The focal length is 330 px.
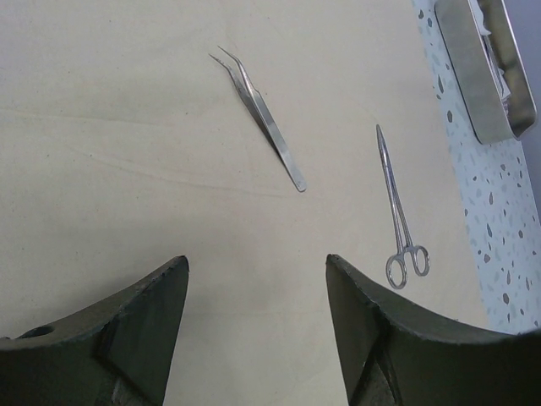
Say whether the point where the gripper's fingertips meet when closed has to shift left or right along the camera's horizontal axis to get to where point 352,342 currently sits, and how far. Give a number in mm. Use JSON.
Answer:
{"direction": "right", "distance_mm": 33}

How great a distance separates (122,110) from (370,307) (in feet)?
0.554

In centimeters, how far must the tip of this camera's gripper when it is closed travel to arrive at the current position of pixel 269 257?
8.2

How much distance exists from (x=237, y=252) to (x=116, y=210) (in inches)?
3.06

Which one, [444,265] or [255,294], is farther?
[444,265]

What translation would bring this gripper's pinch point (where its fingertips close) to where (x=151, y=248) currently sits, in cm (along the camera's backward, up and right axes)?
(-3.5, 0.1, -6.1)

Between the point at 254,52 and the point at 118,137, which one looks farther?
the point at 254,52

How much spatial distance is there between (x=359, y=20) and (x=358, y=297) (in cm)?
33.7

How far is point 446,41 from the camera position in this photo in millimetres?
468

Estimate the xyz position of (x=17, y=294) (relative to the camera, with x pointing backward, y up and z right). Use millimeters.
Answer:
(-145, -40, -115)

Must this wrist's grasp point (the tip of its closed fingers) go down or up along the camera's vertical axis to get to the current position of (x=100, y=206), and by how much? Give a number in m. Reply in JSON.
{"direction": "up", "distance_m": 0.024}

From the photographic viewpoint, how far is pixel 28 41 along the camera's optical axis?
162 mm

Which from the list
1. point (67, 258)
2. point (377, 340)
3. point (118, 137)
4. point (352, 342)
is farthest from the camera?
point (118, 137)

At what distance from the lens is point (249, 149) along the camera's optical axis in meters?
0.233

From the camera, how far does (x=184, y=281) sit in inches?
5.62

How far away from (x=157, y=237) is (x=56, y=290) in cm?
5.4

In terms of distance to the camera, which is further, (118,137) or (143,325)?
(118,137)

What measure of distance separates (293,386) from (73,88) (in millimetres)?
226

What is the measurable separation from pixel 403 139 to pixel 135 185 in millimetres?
287

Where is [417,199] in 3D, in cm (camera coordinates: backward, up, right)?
(-35.7, 0.7, 15.3)

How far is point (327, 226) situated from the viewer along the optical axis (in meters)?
0.268

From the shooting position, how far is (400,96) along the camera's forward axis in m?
0.368

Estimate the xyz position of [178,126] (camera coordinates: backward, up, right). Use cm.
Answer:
(-20.4, 4.9, -6.0)

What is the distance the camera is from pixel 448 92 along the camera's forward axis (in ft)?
1.484

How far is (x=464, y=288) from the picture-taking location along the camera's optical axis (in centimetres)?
38.9

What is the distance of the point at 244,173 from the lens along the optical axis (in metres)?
0.228

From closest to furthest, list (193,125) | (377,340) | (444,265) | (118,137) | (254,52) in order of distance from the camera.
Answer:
(377,340)
(118,137)
(193,125)
(254,52)
(444,265)
